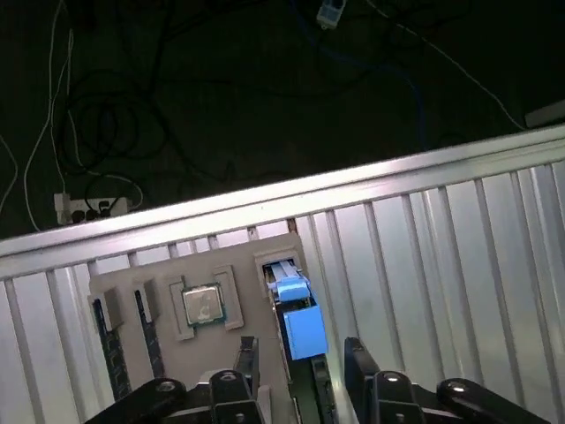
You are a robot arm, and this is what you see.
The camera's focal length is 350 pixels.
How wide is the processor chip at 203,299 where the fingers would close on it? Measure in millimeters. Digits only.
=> 34
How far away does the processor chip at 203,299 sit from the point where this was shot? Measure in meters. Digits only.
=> 0.324
